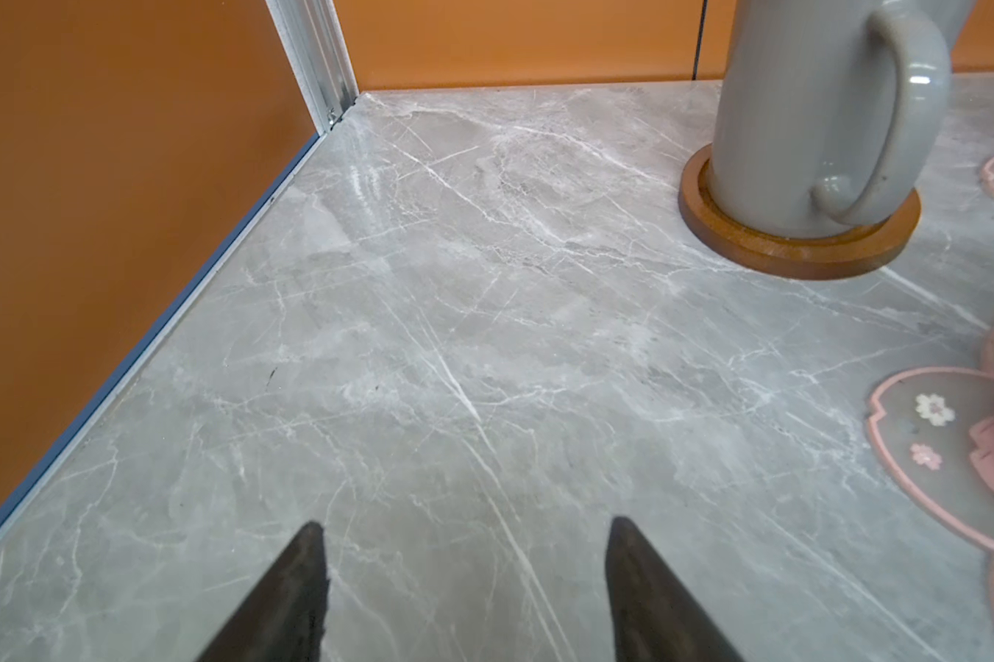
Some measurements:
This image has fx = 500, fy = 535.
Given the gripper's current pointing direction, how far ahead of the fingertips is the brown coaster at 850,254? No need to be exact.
14 cm
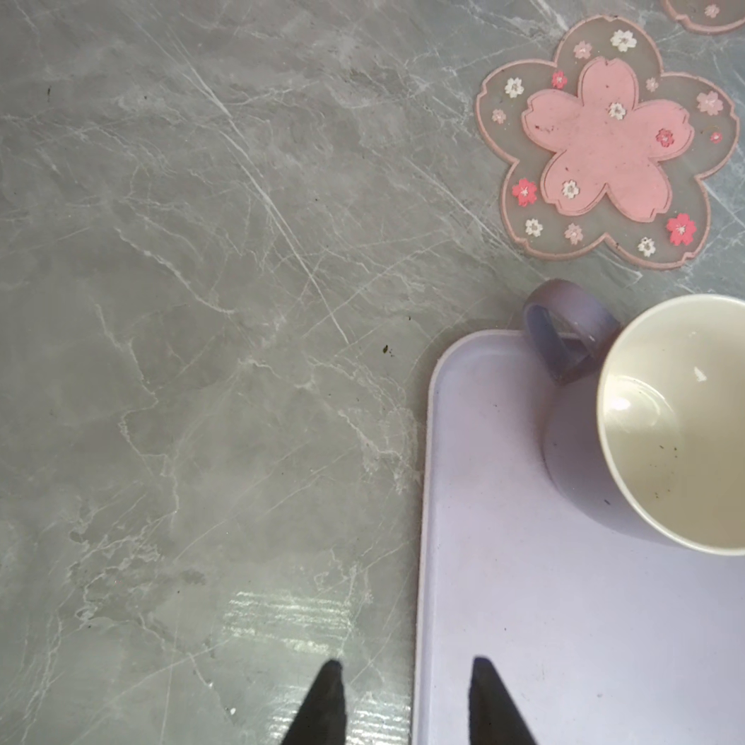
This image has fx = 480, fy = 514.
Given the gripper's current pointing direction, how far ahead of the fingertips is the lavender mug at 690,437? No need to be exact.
15 cm
